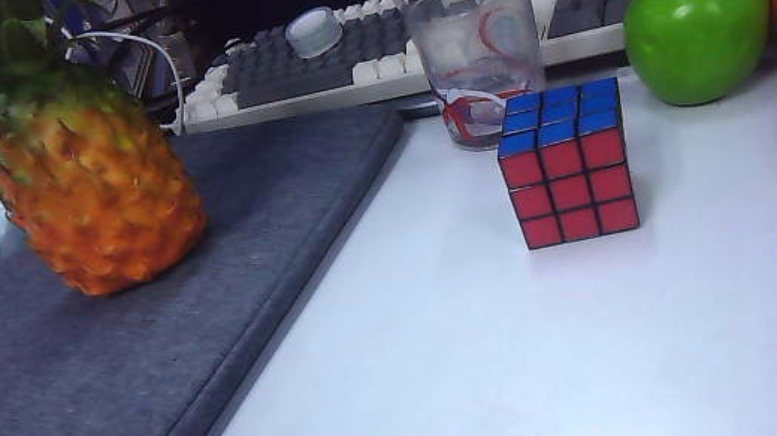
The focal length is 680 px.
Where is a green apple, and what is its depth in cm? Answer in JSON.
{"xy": [697, 24], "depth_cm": 37.8}
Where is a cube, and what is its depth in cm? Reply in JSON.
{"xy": [564, 162], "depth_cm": 32.2}
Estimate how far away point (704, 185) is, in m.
0.35
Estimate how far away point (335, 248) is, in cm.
42.5
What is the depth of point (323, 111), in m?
0.55
